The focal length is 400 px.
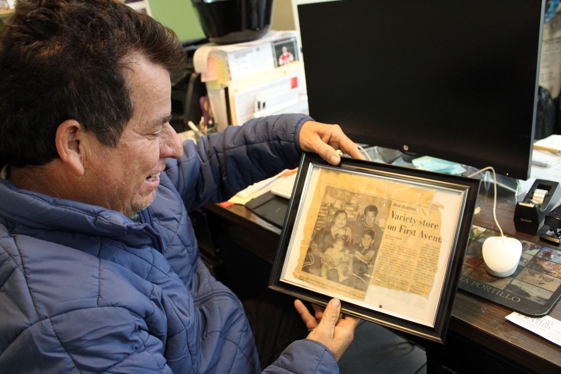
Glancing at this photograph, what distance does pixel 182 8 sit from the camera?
2340mm

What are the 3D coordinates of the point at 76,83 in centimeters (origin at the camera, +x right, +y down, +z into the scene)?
(-31, -16, 61)

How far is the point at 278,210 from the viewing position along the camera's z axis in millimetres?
1136

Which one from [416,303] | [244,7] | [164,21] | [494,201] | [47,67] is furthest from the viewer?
[164,21]

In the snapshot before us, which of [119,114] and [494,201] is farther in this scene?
[494,201]

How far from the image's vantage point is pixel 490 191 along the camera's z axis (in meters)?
1.07

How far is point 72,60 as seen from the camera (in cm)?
61

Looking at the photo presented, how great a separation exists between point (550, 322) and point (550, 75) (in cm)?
195

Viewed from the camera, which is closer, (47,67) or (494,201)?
(47,67)

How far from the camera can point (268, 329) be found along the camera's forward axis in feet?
3.59

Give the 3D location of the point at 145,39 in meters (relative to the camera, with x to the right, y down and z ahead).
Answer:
(-0.23, -0.26, 0.70)

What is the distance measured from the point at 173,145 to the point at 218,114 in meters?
0.84

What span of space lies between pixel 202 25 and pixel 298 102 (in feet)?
1.69

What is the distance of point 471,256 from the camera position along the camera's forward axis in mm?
839

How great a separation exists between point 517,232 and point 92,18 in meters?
0.94

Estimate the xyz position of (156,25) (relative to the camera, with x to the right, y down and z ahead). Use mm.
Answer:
(-230, -301, 746)

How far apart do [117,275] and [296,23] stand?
61.3 inches

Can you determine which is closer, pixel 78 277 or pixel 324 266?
pixel 78 277

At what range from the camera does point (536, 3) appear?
0.75 metres

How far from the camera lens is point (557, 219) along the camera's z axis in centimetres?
84

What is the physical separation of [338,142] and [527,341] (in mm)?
561

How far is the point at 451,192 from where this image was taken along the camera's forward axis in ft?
2.45

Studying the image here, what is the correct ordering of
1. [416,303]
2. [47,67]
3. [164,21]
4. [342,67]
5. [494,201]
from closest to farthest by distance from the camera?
[47,67]
[416,303]
[494,201]
[342,67]
[164,21]
